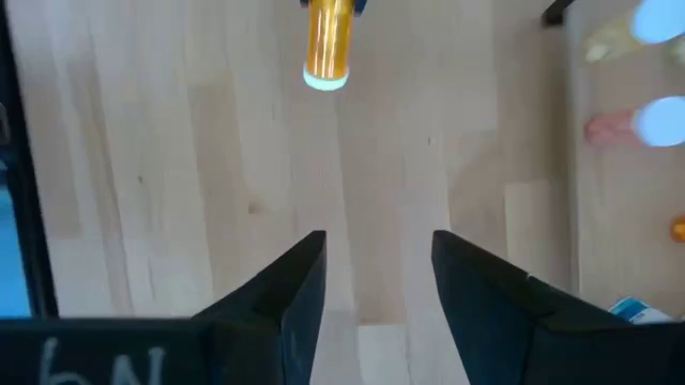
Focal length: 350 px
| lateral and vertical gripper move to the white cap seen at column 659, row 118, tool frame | 16.2 cm right, 2.8 cm up. |
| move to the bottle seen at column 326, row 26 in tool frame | 1.7 cm left, 7.3 cm up, 10.1 cm forward. |
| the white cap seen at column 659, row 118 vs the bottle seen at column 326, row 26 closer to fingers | The bottle. |
